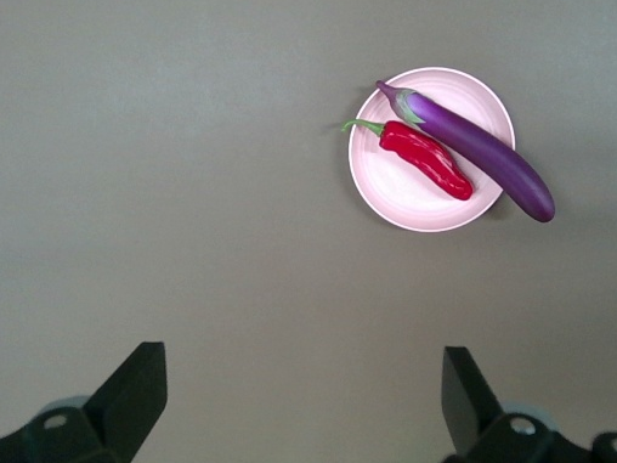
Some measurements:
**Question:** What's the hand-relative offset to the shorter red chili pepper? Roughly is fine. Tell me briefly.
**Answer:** Travel 0.11 metres right, 0.08 metres up and 0.40 metres forward.

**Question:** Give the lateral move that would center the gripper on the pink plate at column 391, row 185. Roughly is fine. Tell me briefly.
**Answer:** My estimate is 0.08 metres right.

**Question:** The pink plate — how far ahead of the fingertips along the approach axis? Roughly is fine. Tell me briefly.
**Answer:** 0.44 metres along the approach axis.

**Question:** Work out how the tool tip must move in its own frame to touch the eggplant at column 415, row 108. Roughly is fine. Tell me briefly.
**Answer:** You'd move 0.10 metres right, 0.13 metres up and 0.38 metres forward.

